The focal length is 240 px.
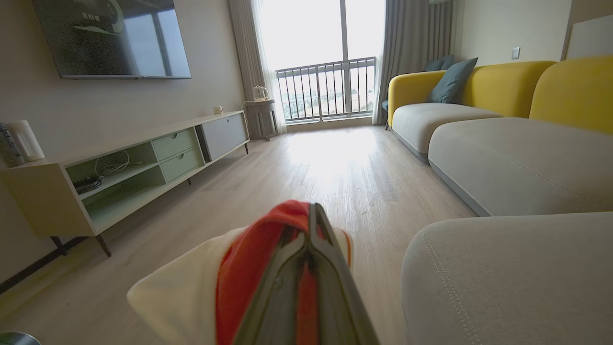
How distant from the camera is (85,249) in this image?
4.175 feet

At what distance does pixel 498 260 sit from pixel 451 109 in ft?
5.90

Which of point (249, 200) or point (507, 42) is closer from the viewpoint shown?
point (249, 200)

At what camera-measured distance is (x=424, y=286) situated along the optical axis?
0.43 metres

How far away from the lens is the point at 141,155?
4.874ft

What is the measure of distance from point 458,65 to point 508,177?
1.91 metres

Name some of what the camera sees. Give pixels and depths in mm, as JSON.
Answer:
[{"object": "yellow sofa", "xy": [502, 96], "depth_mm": 1599}, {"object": "seat", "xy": [508, 268], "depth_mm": 357}]

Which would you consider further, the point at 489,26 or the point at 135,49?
the point at 489,26

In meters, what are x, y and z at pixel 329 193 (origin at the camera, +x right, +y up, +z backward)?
(0.152, -0.144, -1.534)

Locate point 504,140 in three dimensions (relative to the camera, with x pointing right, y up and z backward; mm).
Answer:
(859, 132, -998)

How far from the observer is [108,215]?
119.6 cm

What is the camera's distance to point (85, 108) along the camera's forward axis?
1.48 m

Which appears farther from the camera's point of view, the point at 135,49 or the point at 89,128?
the point at 135,49

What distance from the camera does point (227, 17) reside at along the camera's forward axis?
3427 millimetres

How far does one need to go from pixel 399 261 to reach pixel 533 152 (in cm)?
62.9

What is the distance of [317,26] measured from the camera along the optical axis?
3711mm

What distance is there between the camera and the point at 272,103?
3493 mm

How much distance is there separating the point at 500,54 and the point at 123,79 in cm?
321.8
